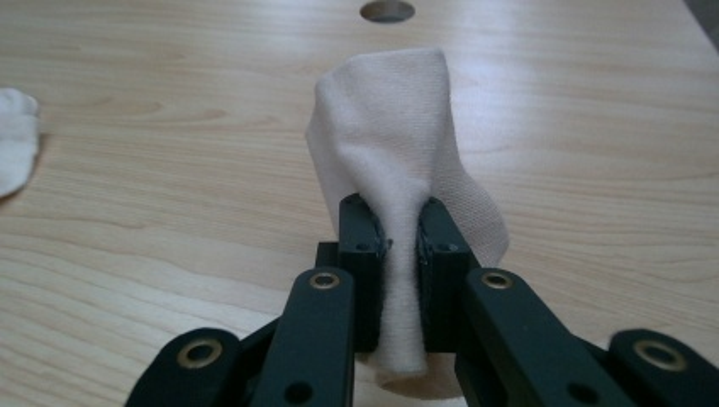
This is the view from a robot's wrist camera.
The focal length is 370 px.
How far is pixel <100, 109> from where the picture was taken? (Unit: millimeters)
255 mm.

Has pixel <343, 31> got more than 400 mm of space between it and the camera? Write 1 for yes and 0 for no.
0

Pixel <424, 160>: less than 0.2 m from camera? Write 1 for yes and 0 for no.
1

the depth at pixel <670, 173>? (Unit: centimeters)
19.4 cm.

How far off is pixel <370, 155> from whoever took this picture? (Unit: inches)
3.9 in.

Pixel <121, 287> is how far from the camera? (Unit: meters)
0.169 m.

